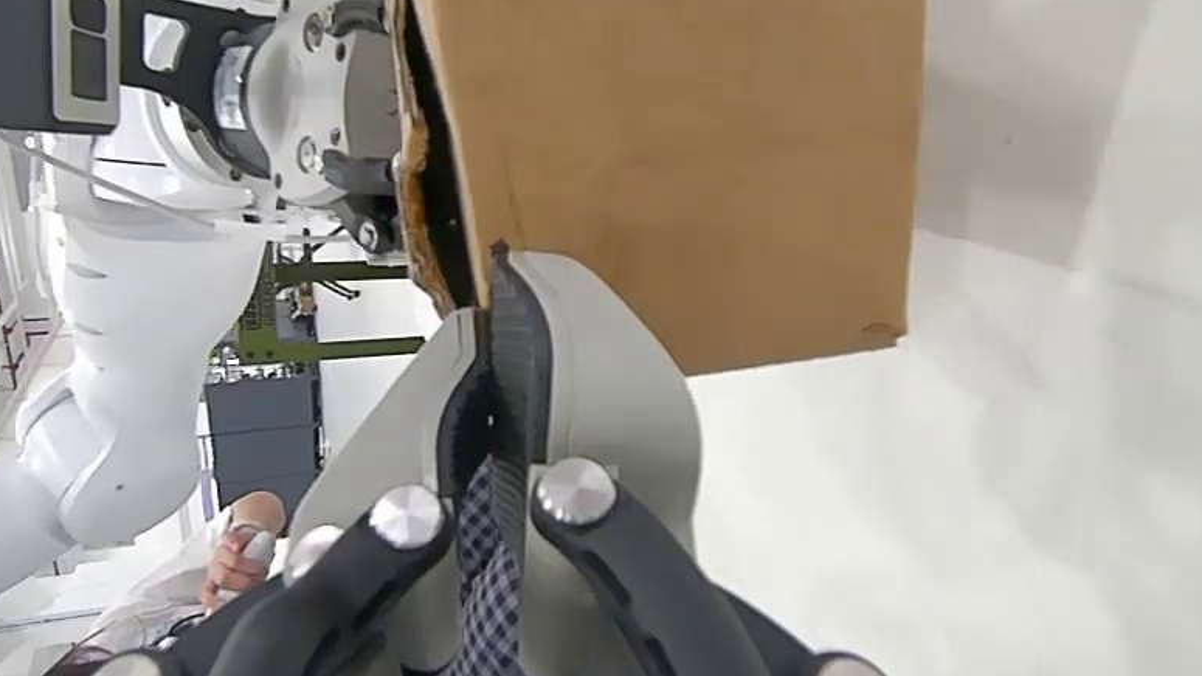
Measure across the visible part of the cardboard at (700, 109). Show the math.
Actual size ≈ 9.8 cm
Edge pixels: (404, 126), (920, 97)
Size in pixels = √((920 − 404)² + (126 − 97)²) = 517 px
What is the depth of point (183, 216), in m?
0.351
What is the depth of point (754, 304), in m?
0.139
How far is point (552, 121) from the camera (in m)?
0.127
